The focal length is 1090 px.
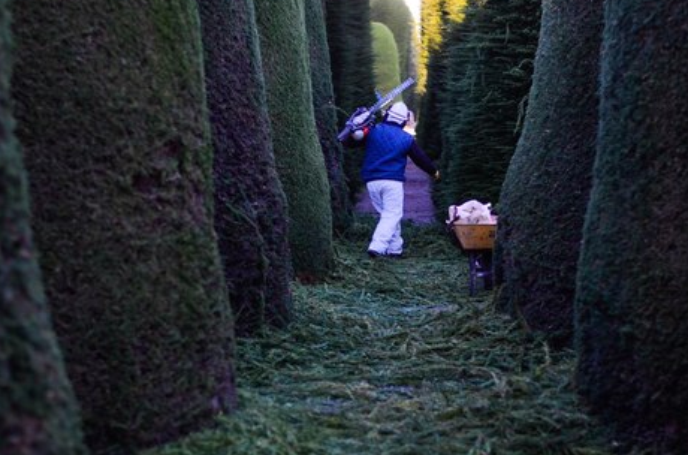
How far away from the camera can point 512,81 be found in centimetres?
1285

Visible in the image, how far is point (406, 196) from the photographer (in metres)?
21.1

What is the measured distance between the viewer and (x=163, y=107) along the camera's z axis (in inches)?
195

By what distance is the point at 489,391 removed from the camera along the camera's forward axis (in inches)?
238

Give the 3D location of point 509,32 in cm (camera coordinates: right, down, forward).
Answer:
(193, -228, 1276)

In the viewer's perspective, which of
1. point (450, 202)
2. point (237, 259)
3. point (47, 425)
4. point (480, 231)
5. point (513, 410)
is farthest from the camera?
point (450, 202)

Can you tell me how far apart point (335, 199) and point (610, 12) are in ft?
30.9

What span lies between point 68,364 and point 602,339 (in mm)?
2485

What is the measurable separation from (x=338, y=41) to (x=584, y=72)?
12.5 m

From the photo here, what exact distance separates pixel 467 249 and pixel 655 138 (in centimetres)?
493

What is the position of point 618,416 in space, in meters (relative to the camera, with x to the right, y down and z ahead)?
(1.26, 0.87, 5.02)

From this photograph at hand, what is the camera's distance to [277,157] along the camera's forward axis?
1010 centimetres

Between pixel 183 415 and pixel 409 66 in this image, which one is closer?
pixel 183 415

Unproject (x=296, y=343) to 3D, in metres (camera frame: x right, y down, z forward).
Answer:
(-0.32, 0.79, 7.43)

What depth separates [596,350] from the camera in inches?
209

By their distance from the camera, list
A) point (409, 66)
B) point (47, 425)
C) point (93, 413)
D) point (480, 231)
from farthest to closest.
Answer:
point (409, 66) > point (480, 231) > point (93, 413) > point (47, 425)

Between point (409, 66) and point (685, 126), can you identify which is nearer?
point (685, 126)

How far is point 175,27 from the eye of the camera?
16.6 feet

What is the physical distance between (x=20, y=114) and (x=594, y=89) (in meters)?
3.64

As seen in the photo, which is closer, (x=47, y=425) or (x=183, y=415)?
(x=47, y=425)

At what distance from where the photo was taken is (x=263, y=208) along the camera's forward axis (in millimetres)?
7673

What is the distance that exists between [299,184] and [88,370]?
5978 millimetres

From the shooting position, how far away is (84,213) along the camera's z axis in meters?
4.53
